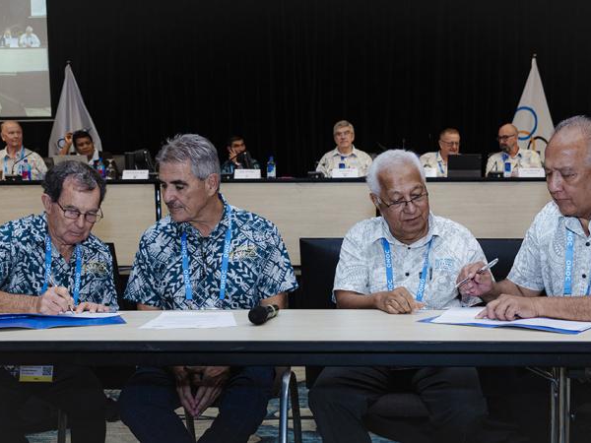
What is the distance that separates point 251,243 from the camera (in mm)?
2479

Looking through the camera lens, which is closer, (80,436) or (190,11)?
(80,436)

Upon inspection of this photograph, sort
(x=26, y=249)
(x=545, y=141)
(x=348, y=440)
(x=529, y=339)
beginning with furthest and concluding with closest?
(x=545, y=141), (x=26, y=249), (x=348, y=440), (x=529, y=339)

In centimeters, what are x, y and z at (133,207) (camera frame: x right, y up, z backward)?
(-124, 11, -564)

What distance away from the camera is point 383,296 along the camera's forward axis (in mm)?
2188

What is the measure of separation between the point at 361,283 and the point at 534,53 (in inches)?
304

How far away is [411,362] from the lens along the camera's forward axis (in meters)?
1.60

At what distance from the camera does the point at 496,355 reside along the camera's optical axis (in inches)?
61.9

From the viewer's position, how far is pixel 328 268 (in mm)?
2667

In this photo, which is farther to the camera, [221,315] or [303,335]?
[221,315]

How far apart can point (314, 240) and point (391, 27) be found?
7.30 metres

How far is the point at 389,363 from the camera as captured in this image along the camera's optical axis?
1.60 m

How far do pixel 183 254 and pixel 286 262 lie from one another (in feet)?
1.15

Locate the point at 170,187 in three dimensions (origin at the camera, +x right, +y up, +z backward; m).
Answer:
(-0.42, 0.11, -2.45)

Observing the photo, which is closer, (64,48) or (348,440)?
(348,440)

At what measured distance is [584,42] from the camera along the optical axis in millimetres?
9269

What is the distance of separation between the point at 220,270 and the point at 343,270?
0.42 metres

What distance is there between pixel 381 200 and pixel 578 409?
90cm

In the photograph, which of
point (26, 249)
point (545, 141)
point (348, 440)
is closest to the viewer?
point (348, 440)

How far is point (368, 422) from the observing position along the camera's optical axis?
211 cm

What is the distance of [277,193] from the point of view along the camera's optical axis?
563cm

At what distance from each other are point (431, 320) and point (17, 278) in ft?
4.49

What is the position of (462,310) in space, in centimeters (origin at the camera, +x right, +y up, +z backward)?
(48, -26, -208)
